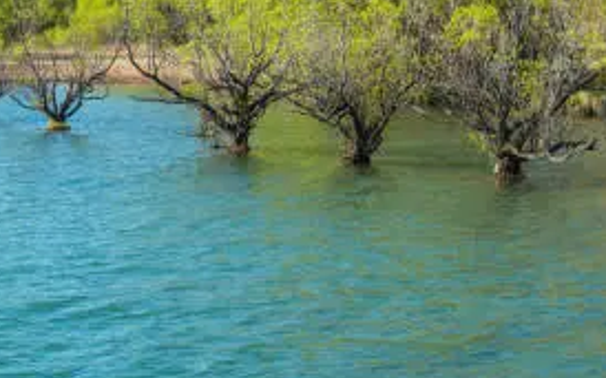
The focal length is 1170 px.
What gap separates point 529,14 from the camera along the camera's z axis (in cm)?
3925

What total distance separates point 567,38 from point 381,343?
1688cm

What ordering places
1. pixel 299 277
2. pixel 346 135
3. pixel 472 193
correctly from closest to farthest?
1. pixel 299 277
2. pixel 472 193
3. pixel 346 135

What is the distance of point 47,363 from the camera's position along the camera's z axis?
1751 centimetres

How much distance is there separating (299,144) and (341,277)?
23028 millimetres

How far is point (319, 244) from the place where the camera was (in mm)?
26698

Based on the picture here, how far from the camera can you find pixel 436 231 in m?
28.3

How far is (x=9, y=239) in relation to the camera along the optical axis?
27.2m

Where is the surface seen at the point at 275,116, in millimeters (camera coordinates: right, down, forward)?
(-1401, -3693, 59346)

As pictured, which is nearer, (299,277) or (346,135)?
(299,277)

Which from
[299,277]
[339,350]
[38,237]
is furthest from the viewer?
[38,237]

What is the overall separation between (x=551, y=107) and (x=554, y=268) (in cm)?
1097

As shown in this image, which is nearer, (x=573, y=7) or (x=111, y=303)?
(x=111, y=303)

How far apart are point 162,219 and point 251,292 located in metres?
8.24

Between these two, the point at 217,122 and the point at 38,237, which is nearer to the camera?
the point at 38,237

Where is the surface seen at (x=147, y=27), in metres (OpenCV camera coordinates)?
(-7.17, -7.42, 53.43)

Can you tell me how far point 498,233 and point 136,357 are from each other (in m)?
12.5

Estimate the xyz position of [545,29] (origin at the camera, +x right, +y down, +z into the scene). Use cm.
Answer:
(731, -482, 3573)

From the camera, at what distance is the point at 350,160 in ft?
132

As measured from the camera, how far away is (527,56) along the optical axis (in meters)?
39.1

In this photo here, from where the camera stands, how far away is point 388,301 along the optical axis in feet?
70.4

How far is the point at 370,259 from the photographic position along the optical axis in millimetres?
25177

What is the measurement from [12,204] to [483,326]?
16.7 m
